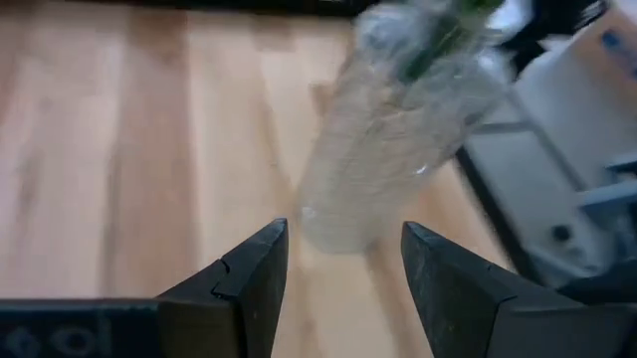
Measured from the camera, pixel (59, 48) is 21.5 centimeters away.
Measured from the camera, pixel (374, 283) is 17.7 centimeters away.
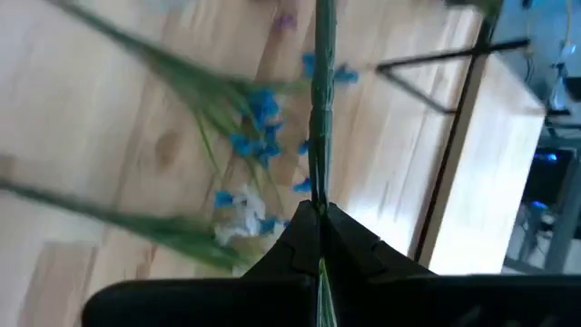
Measured from the camera, pixel (562, 252) is 230.1 centimeters away.
Measured from the camera, pixel (84, 111) is 23.3 centimeters away.
